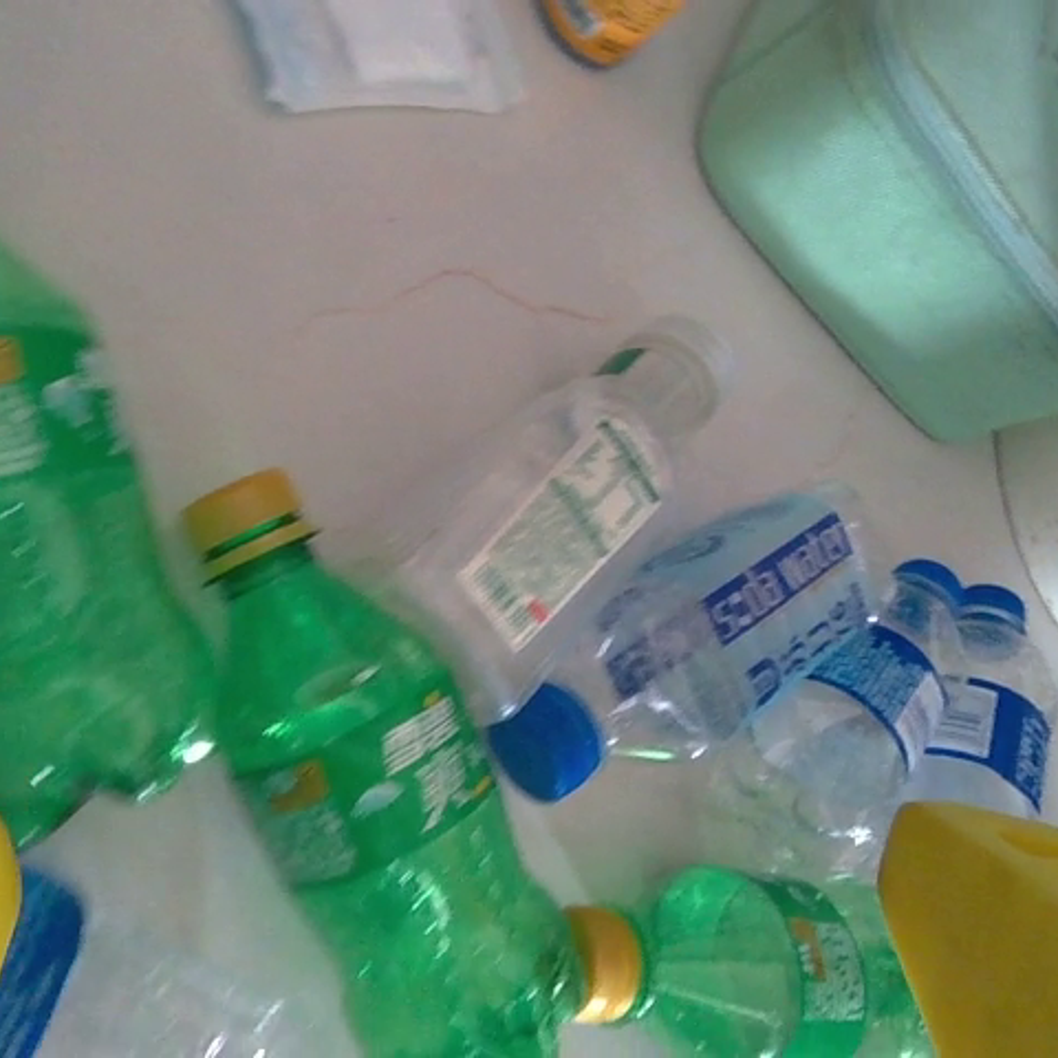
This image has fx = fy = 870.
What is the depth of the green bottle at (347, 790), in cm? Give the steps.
Actual size ≈ 5.6 cm
Edge pixels: (259, 832), (475, 731)
Size in pixels = √((475 − 259)² + (832 − 731)²) = 238 px
Distance from the camera = focal length × actual size / size in pixels = 870 × 5.6 / 238 = 20.5 cm
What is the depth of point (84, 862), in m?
0.21
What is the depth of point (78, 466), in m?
0.18
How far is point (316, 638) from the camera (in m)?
0.20
